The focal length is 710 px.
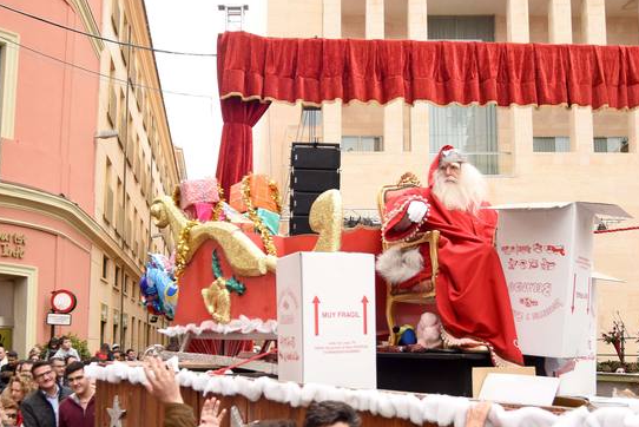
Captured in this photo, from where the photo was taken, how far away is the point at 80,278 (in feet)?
52.8

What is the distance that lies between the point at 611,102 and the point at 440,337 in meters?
7.43

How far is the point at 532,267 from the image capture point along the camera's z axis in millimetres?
5073

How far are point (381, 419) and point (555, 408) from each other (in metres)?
0.79

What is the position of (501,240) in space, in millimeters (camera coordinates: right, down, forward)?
(1316, 214, 5242)

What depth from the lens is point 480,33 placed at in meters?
27.5

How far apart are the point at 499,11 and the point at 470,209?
2352 cm

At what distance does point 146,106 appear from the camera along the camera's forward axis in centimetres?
3013

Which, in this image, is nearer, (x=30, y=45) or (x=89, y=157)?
(x=30, y=45)

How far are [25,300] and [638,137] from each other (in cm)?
1999

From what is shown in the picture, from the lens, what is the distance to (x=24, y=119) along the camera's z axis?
14246 mm

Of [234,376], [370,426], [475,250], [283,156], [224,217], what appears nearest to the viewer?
[370,426]

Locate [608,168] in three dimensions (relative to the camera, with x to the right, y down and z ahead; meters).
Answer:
(9.49, -1.37, 24.21)

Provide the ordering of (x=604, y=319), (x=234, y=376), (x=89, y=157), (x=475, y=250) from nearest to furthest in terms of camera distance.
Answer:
1. (x=234, y=376)
2. (x=475, y=250)
3. (x=89, y=157)
4. (x=604, y=319)

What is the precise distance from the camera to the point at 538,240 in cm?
505

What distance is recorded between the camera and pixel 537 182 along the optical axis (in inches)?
951

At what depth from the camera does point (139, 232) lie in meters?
29.1

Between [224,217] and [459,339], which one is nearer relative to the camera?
[459,339]

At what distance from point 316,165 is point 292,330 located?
620cm

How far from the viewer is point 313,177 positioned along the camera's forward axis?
977 cm

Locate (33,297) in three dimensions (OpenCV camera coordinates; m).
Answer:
(-5.65, 1.69, 13.69)

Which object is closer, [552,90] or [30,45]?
[552,90]

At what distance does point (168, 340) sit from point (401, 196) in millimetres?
3193
